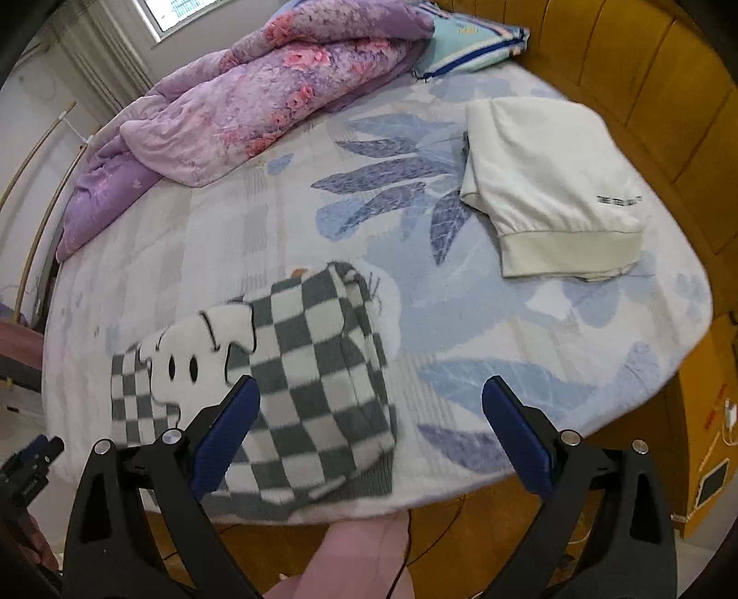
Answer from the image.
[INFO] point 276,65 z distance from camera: 46.0 cm
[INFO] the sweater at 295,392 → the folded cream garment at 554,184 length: 43.7 cm
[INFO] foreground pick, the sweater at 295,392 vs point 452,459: point 452,459
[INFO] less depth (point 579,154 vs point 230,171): point 579,154
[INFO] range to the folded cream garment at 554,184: 29.2 cm
